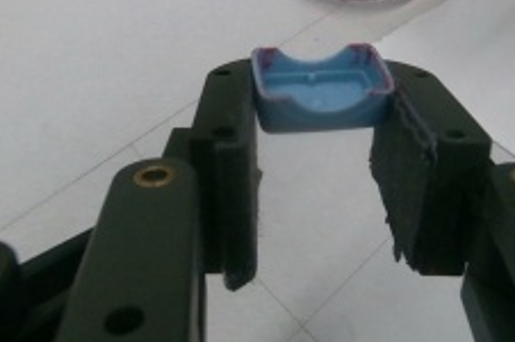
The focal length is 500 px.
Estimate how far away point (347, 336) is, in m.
0.15
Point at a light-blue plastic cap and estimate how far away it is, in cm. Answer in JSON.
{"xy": [322, 90], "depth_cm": 8.4}
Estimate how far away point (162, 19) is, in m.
0.23
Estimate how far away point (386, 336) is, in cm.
15.1
